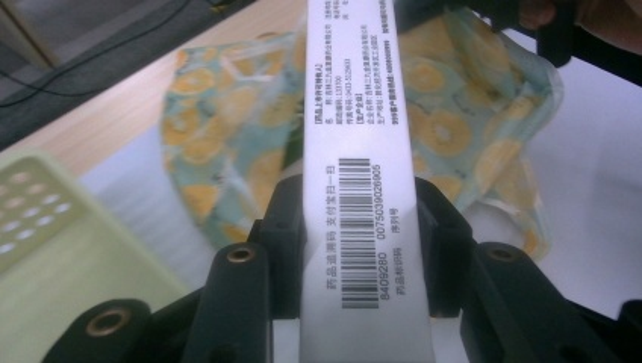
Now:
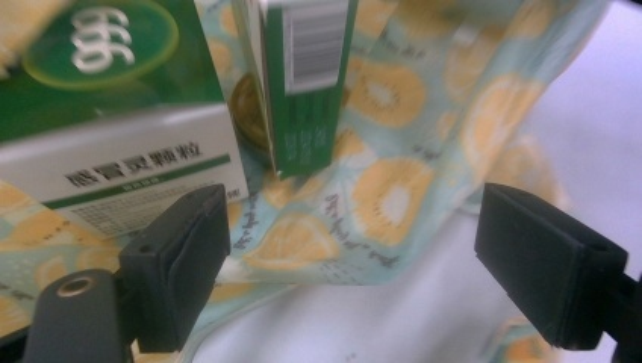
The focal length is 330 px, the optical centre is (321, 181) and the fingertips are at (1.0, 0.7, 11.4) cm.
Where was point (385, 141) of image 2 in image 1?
[439, 164]
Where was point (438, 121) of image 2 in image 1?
[472, 156]
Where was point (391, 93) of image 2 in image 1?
[449, 134]
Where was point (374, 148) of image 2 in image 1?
[432, 168]
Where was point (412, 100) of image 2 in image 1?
[461, 141]
